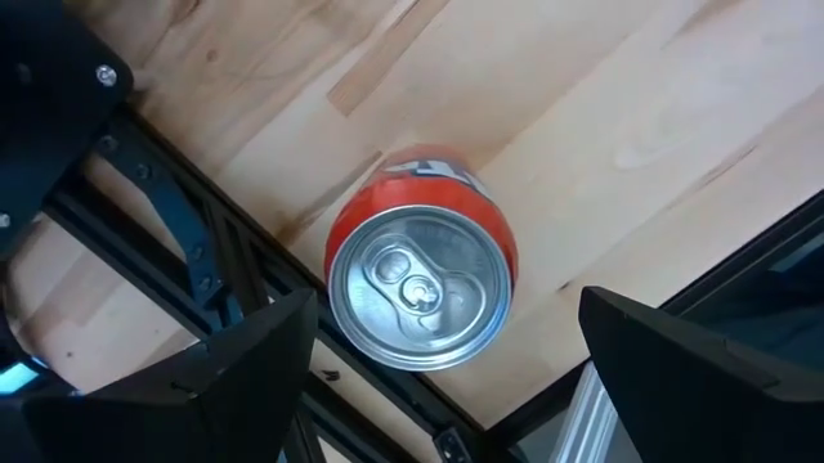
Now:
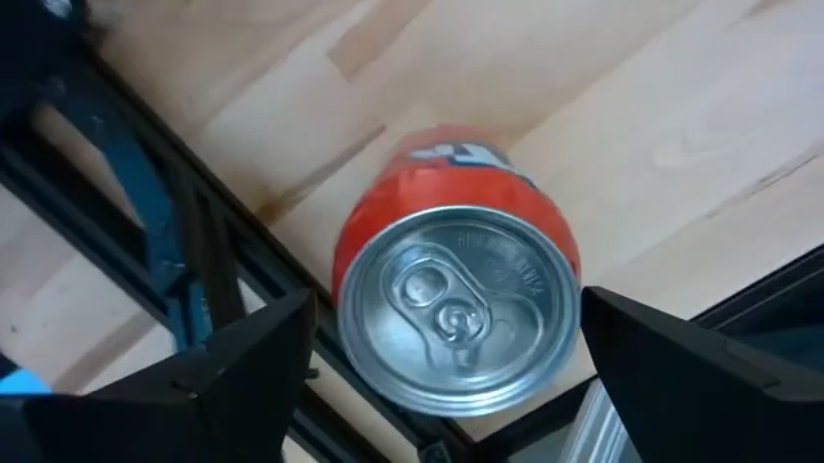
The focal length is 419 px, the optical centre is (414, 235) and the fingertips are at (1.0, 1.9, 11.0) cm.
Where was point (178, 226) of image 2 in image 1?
[213, 250]
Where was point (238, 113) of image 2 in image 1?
[255, 152]
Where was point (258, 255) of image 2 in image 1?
[279, 271]
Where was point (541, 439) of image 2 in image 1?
[544, 423]
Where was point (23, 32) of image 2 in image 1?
[82, 101]
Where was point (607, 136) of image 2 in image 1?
[571, 146]
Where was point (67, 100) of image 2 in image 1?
[117, 153]
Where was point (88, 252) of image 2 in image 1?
[135, 280]
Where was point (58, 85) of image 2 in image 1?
[109, 141]
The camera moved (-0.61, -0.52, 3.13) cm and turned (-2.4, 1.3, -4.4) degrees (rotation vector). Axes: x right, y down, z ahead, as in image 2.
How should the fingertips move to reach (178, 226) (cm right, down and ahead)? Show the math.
Match in image 1: (213, 250)
Lens distortion: small
Corrected for the turn = (213, 250) rotated by (2.4, -1.3, 4.4) degrees = (201, 217)
Disparity in x = 201 - 178 = 23 px
Pixels from centre = 201 - 414 = -213 px
Depth = (focal length · move right - pixels from centre · move ahead) / disparity = (419 · (-0.61) - (-213) · 3.13) / 23 = (-255.59 - (-666.69)) / 23 = 411.1 / 23 = 17.9 cm
Right of the camera = (x - centre x) · depth / focal length = (178 - 414) · 17.9 / 419 = -10.1 cm
Down from the camera = (y - centre y) · depth / focal length = (226 - 235) · 17.9 / 419 = -0.4 cm
Offset = (right, down, depth) - fingertips = (-10.1, -0.4, 17.9) - (1.0, 1.9, 11.0) = (-11.1, -2.3, 6.9) cm
Between the fingers? no
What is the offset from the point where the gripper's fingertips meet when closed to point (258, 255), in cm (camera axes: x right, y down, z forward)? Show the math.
Match in image 1: (279, 271)
Lens distortion: small
Corrected for the turn = (279, 271) rotated by (2.4, -1.3, 4.4) degrees = (267, 243)
Disparity in y = 243 - 255 = -12 px
Pixels from centre = 243 - 235 = 8 px
Depth = (focal length · move down - pixels from centre · move ahead) / disparity = (419 · (-0.52) - 8 · 3.13) / (-12) = (-217.88 - 25.04) / (-12) = -242.92 / (-12) = 20.2 cm
Right of the camera = (x - centre x) · depth / focal length = (258 - 414) · 20.2 / 419 = -7.5 cm
Down from the camera = (y - centre y) · depth / focal length = (255 - 235) · 20.2 / 419 = 1.0 cm
Offset = (right, down, depth) - fingertips = (-7.5, 1.0, 20.2) - (1.0, 1.9, 11.0) = (-8.5, -0.9, 9.2) cm
Between the fingers? no
